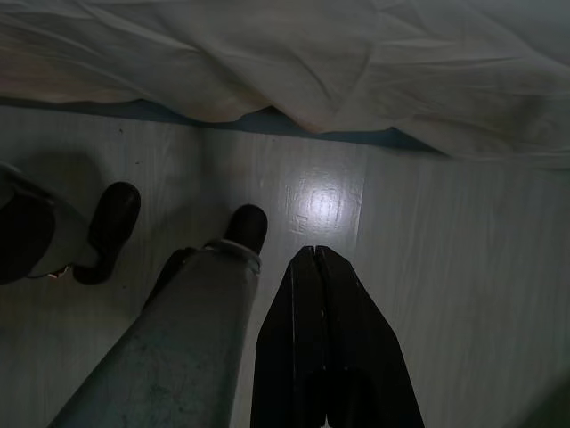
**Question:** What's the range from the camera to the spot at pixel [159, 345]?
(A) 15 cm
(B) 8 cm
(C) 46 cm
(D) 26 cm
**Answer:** (A) 15 cm

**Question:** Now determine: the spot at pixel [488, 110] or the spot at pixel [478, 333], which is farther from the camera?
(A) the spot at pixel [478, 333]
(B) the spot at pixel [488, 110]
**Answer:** (A) the spot at pixel [478, 333]

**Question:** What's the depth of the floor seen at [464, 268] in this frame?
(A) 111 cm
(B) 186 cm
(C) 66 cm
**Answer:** (C) 66 cm

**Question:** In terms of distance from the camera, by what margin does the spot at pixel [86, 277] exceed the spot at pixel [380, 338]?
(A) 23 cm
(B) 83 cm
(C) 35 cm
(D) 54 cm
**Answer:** (D) 54 cm

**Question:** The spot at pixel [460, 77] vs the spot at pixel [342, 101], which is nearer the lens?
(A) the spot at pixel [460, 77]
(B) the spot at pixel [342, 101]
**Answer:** (A) the spot at pixel [460, 77]

